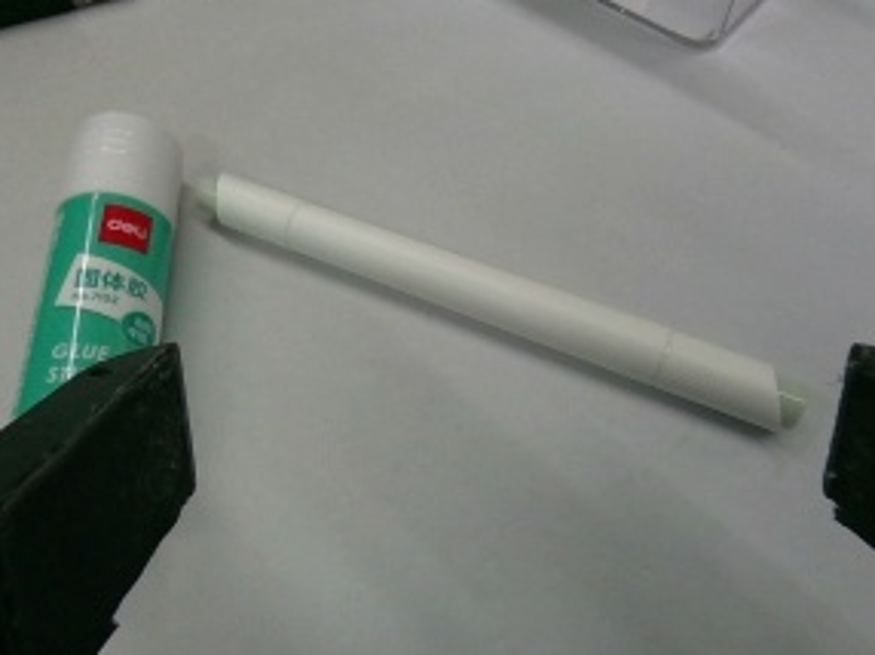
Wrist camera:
The white pen: how wide? Answer: 0.012 meters.
